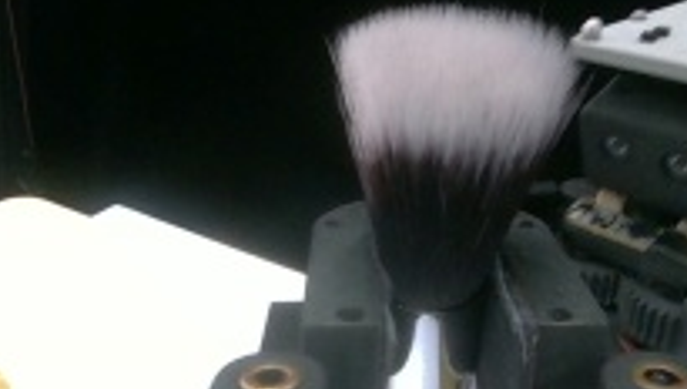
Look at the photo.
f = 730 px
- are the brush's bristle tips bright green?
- No, they're pale pinkish white.
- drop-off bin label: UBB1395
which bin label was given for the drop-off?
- The drop-off bin label is UBB1395.
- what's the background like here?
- It's mostly black, with an overexposed white area at the lower left.
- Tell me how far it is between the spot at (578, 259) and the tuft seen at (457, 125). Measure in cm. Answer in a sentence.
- From the spot at (578, 259) to the tuft seen at (457, 125) it is 15.8 cm.
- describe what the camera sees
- A two-tone brush with its bristles pointing up sits between dark gripper jaws, with a bright white area at left, some hardware at right and a black background.
